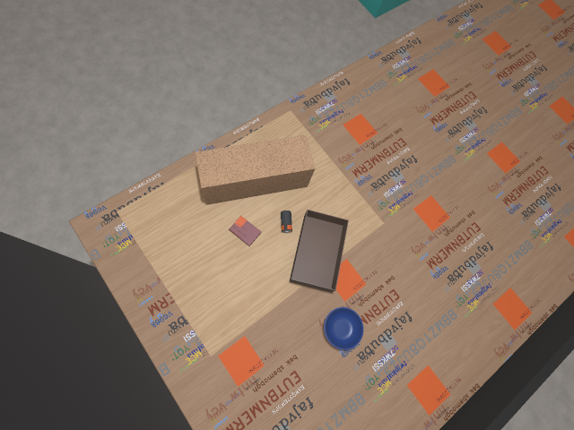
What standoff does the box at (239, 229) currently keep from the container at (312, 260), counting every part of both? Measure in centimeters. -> 9.2 centimeters
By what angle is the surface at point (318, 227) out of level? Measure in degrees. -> 0 degrees
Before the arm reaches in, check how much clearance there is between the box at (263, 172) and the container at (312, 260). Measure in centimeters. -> 7.2 centimeters
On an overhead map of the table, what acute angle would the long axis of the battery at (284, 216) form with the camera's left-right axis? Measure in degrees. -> 87 degrees
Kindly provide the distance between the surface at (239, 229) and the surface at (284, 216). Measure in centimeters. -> 11.4 centimeters
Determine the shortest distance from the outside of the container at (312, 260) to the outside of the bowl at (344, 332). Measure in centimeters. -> 3.7 centimeters
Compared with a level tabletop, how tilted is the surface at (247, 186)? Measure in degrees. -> 90 degrees
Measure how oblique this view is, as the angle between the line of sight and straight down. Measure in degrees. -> 19 degrees
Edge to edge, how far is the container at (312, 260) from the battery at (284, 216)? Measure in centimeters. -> 2.1 centimeters
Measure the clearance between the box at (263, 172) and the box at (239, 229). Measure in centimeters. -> 4.5 centimeters
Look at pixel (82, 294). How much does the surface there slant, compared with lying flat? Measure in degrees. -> 90 degrees
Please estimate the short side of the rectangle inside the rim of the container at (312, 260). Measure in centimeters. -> 9.9 centimeters
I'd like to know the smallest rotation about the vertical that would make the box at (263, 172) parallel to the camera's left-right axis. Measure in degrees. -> 13 degrees
